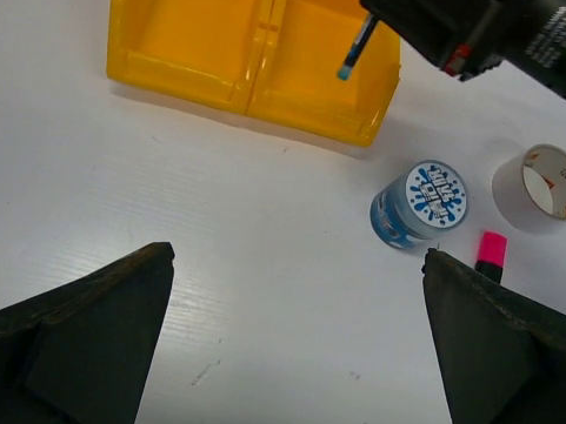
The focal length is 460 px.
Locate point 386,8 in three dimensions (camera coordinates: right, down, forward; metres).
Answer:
(0.070, -0.137, 0.305)

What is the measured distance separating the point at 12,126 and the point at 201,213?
0.550 ft

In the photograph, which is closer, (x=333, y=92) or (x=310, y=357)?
(x=310, y=357)

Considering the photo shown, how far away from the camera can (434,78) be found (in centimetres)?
50.8

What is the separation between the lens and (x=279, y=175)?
0.429m

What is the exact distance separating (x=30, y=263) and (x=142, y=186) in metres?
0.102

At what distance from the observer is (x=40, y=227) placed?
37.0 cm

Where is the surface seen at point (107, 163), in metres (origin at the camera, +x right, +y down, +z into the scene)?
(-0.146, -0.041, 0.397)

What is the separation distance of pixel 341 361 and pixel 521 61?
0.880 ft

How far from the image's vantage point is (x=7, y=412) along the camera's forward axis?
0.248 ft

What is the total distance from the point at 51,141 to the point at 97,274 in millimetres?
319

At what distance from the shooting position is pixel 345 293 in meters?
0.411

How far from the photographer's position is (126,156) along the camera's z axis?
40.2cm

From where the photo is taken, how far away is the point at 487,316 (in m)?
0.090

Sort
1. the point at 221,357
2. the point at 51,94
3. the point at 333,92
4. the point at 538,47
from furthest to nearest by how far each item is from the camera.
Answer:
the point at 333,92 > the point at 51,94 > the point at 221,357 > the point at 538,47

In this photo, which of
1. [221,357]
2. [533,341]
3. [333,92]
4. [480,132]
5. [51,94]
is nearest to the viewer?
[533,341]

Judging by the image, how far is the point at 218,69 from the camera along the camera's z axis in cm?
44.2

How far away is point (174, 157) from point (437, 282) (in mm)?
321

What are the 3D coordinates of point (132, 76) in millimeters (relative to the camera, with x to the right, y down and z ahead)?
(-126, -114, 394)

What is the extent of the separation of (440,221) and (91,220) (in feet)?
0.930

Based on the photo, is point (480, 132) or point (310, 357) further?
point (480, 132)

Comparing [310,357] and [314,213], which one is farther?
[314,213]

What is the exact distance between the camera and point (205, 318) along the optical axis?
37.7 cm
